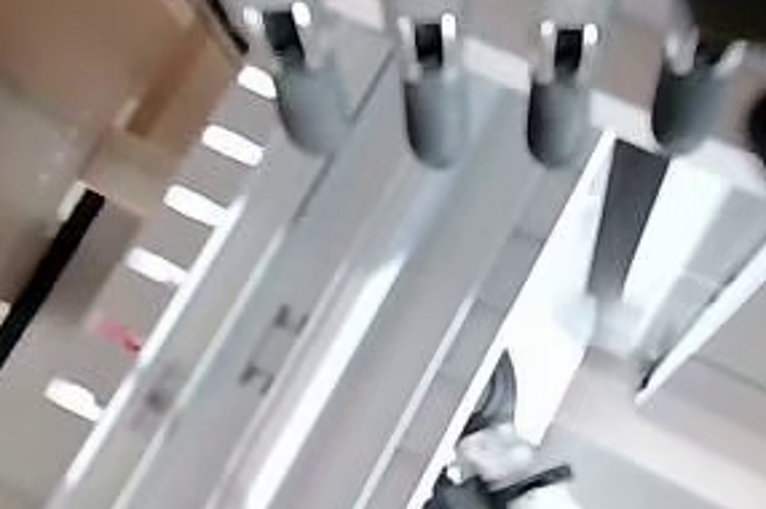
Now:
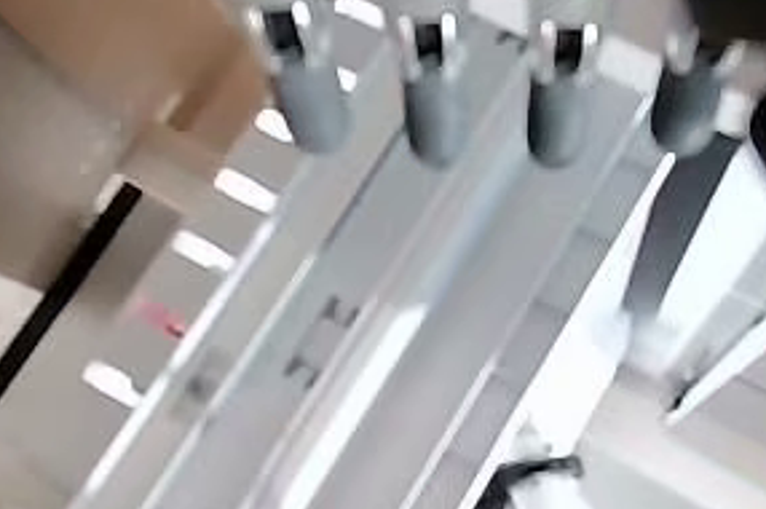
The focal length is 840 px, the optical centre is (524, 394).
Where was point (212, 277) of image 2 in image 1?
[166, 291]
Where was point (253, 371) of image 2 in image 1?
[209, 380]
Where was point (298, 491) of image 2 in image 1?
[259, 492]
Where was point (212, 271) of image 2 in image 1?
[166, 286]
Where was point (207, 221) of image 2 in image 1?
[159, 237]
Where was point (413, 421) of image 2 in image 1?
[367, 421]
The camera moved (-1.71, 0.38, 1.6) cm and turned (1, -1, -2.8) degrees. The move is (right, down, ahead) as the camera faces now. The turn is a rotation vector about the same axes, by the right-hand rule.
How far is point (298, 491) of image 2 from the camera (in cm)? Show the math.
Same point in image 1: (259, 492)
Lens distortion: small
With the camera's turn undone = (259, 492) rotated by (-1, 1, 2.8) degrees = (270, 494)
Parallax in x = 270 - 298 = -28 px
Pixels from centre = 270 - 524 = -254 px
Depth = (focal length × move right - pixels from centre × move ahead) / parallax = (840 × (-1.71) - (-254) × 1.6) / (-28) = (-1436.4 - (-406.4)) / (-28) = -1030 / (-28) = 36.8 cm
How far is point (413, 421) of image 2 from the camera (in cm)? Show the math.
Same point in image 1: (367, 421)
Lens distortion: small
With the camera's turn undone = (367, 421) rotated by (-1, 1, 2.8) degrees = (381, 428)
Parallax in x = 381 - 413 = -32 px
Pixels from centre = 381 - 524 = -143 px
Depth = (focal length × move right - pixels from centre × move ahead) / parallax = (840 × (-1.71) - (-143) × 1.6) / (-32) = (-1436.4 - (-228.8)) / (-32) = -1207.6 / (-32) = 37.7 cm
